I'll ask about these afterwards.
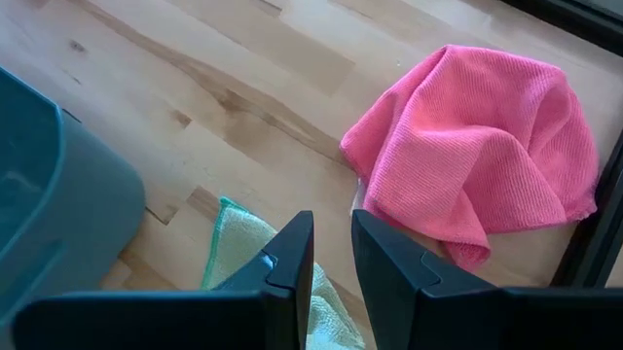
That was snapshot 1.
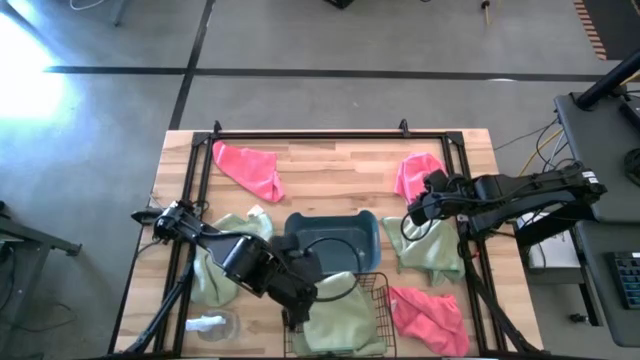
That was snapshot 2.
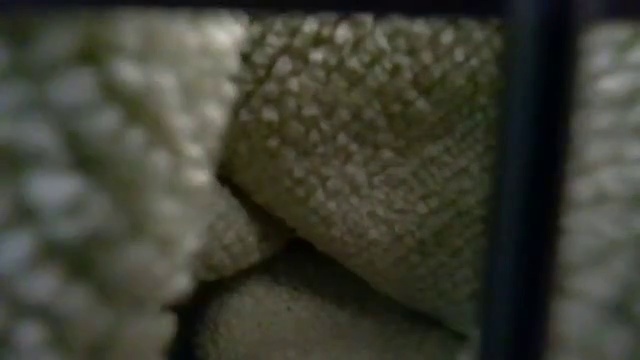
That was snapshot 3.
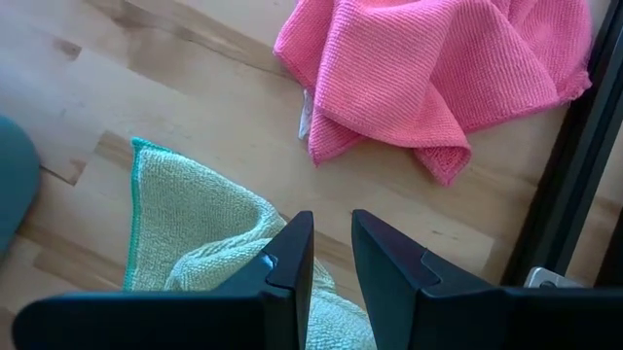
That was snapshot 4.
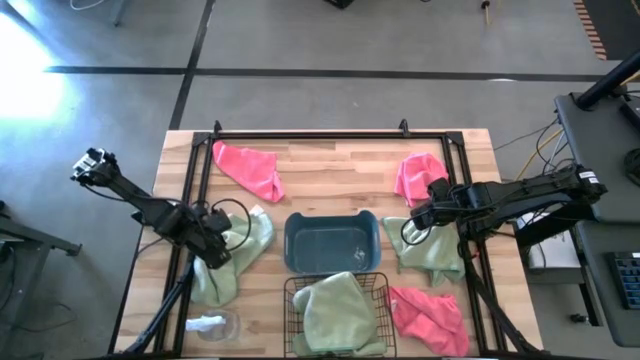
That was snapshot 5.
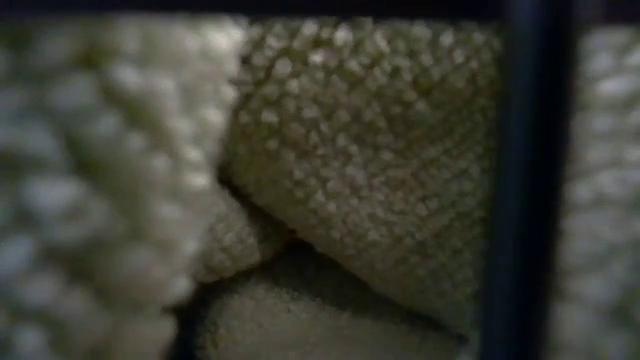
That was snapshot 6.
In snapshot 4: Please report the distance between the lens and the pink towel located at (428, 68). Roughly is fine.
18 centimeters
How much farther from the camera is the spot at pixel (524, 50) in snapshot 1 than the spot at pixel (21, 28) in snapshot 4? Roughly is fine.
7 centimeters
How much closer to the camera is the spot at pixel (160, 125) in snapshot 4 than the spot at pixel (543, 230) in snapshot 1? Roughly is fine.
4 centimeters
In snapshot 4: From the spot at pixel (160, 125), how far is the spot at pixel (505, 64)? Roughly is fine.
22 centimeters
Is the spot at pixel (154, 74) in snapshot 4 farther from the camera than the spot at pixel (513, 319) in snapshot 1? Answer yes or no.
yes
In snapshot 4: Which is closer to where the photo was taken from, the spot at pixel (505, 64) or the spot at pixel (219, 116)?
the spot at pixel (505, 64)
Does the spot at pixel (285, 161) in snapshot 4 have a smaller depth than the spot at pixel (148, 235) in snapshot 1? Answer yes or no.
yes
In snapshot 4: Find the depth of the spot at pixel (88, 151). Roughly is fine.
21 centimeters
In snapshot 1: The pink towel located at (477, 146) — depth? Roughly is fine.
23 centimeters
